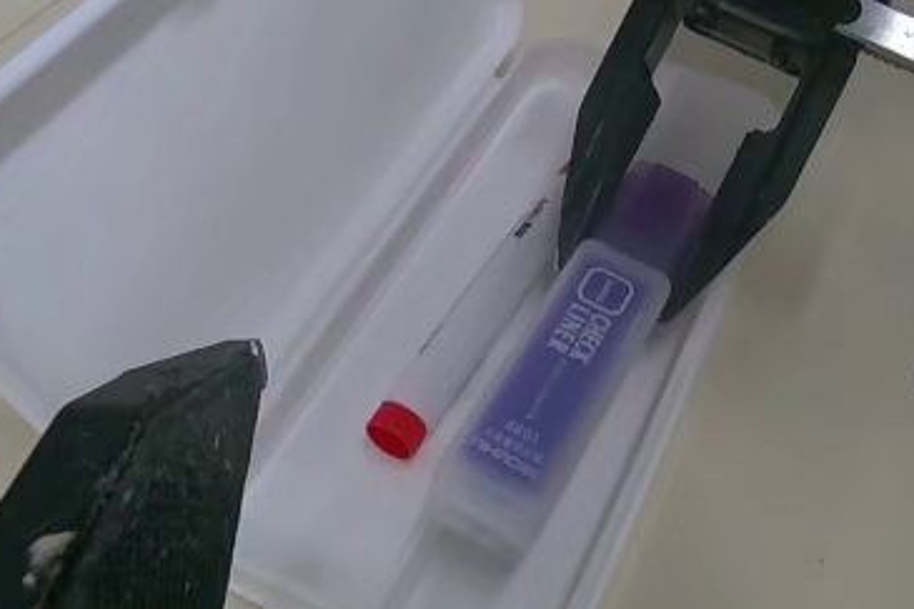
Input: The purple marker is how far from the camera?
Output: about 21 cm
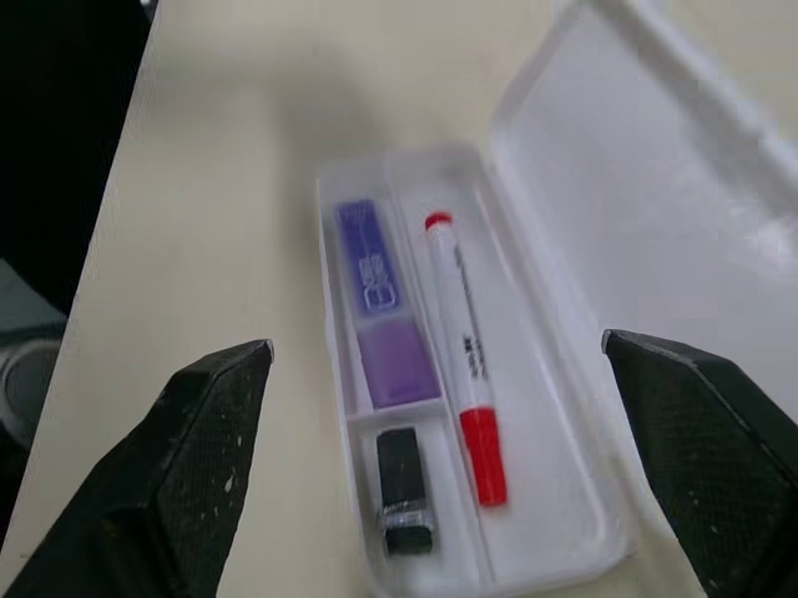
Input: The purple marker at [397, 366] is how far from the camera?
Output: about 19 cm
